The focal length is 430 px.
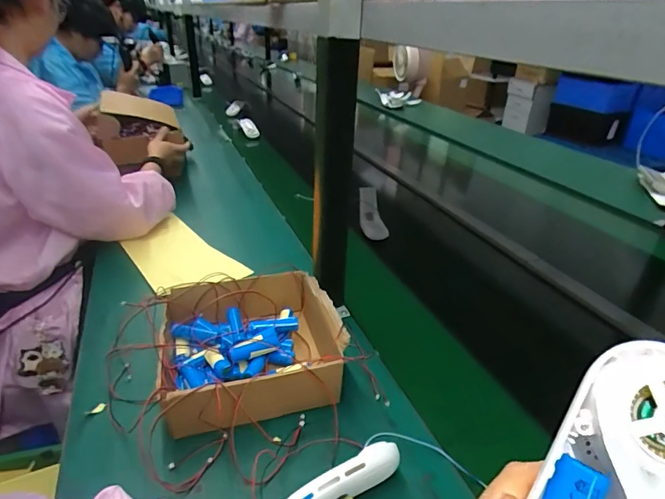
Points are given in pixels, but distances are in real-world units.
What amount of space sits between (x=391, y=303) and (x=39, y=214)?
674mm

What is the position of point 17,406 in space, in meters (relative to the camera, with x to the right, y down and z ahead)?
(-0.608, 0.303, 0.827)

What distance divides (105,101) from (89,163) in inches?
23.24

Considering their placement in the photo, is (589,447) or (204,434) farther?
(204,434)

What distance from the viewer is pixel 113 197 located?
78.0 centimetres

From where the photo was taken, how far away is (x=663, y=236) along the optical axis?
105.5cm

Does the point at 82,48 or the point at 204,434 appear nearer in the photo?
the point at 204,434

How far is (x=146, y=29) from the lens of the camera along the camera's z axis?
2.441 metres

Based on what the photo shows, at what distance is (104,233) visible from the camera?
0.806m

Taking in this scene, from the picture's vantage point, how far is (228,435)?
0.483 metres

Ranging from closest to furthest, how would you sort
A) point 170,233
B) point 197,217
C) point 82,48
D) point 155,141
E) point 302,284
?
1. point 302,284
2. point 170,233
3. point 155,141
4. point 197,217
5. point 82,48

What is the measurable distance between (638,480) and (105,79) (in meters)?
2.017

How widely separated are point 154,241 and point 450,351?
2.150ft

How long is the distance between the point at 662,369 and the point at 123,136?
1.154m

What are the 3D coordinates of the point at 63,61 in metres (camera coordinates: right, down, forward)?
(-0.962, -0.670, 1.532)

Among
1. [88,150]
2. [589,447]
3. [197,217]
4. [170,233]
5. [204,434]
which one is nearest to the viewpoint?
[589,447]

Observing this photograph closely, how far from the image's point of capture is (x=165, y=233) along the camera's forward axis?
0.888 metres

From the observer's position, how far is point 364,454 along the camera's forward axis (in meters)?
0.416

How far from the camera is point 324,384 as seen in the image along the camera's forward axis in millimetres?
506

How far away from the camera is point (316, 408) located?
0.524 metres

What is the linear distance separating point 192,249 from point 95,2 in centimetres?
115.5

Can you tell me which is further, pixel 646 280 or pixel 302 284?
pixel 646 280

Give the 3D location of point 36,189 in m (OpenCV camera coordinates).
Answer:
(-0.486, -0.099, 0.705)
